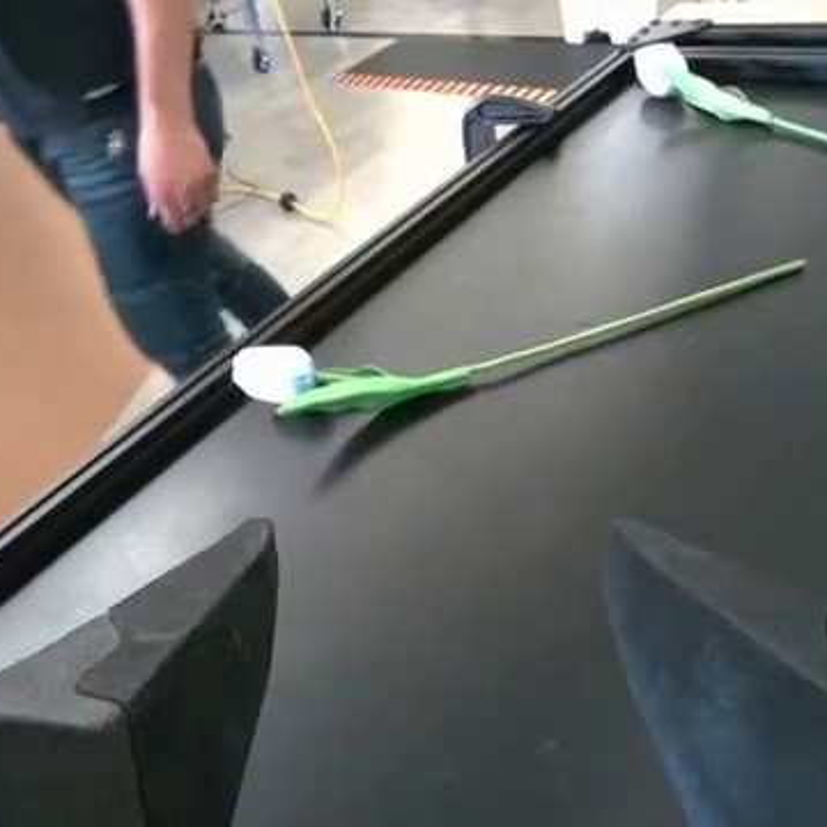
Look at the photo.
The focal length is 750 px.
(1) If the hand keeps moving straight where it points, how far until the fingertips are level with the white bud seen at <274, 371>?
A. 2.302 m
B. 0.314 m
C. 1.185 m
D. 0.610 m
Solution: B. 0.314 m
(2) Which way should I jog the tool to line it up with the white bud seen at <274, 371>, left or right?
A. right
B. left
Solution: B. left
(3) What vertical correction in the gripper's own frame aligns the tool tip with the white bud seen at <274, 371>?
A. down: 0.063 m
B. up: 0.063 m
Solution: A. down: 0.063 m
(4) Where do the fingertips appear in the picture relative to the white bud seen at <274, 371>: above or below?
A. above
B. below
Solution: B. below
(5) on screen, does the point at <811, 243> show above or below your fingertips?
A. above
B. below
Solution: A. above
